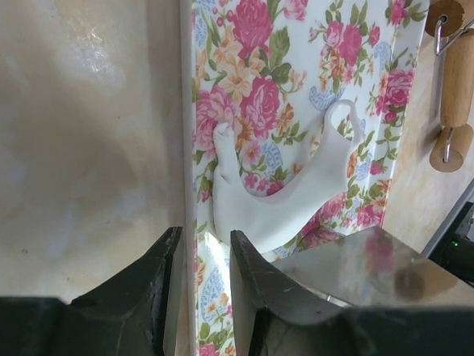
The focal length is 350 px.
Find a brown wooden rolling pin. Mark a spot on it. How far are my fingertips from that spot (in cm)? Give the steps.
Where the fingertips would meet: at (203, 239), depth: about 14.9 cm
Brown wooden rolling pin: at (463, 52), depth: about 30.8 cm
Ahead = object depth - fingertip depth = 30.8 - 14.9 = 15.9 cm
Right of the fingertips: about 23.2 cm
Down from the fingertips: about -14.6 cm
Distance = sqrt(ahead^2 + right^2 + down^2) = sqrt(15.9^2 + 23.2^2 + (-14.6)^2) = 31.7 cm
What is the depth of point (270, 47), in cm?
17.5
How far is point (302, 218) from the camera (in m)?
0.211
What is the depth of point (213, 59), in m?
0.155
